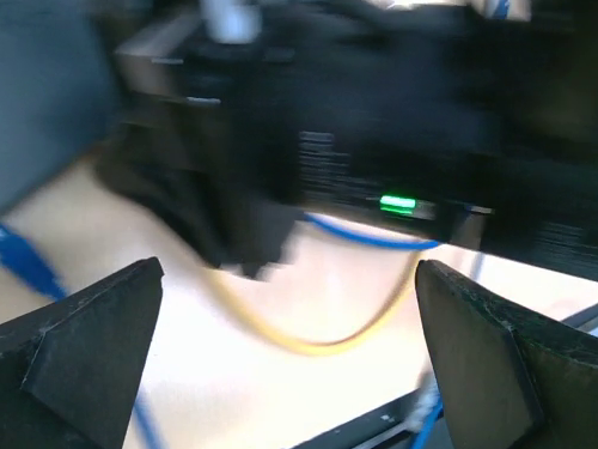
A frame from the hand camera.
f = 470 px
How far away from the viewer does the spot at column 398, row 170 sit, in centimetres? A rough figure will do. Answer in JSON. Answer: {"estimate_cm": 11}
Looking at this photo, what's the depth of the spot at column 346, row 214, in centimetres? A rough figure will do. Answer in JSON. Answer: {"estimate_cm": 13}
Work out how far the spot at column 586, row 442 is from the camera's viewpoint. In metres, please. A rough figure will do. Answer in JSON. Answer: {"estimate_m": 0.06}
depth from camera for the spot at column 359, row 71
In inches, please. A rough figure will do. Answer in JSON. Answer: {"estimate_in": 4}
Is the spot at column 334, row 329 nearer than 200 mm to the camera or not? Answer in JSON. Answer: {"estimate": false}
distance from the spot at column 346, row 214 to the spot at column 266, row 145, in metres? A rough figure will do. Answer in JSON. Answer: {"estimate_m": 0.03}
